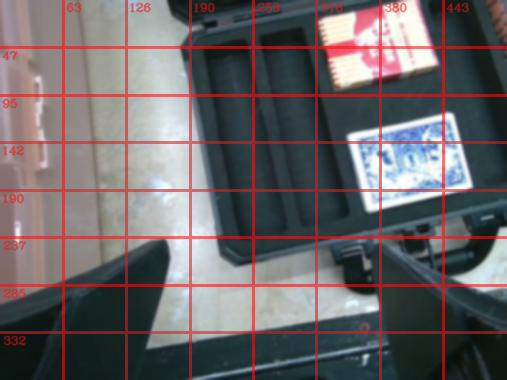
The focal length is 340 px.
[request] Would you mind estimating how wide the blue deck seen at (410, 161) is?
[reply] My estimate is 6.5 centimeters.
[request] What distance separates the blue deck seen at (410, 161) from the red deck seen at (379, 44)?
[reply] Approximately 10.4 centimeters.
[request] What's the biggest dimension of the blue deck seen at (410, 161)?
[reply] I make the blue deck seen at (410, 161) about 9.2 centimeters.
